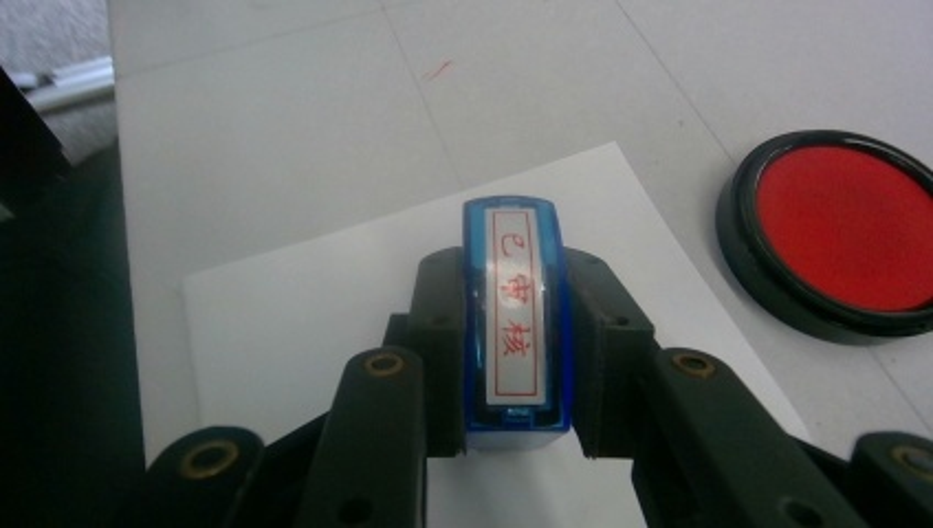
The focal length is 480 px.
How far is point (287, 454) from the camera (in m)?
0.064
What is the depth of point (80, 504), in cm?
13.8
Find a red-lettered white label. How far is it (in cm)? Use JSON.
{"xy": [516, 359], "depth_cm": 8.4}
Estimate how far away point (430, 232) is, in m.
0.153
